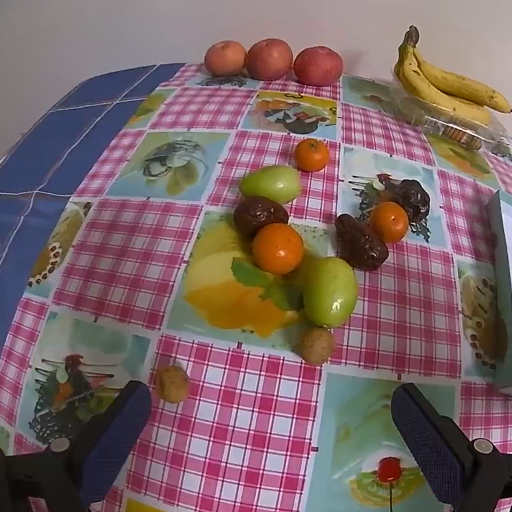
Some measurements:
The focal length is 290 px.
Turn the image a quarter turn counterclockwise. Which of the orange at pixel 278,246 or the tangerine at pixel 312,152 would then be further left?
The tangerine

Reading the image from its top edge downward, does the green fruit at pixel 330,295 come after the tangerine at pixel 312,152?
Yes

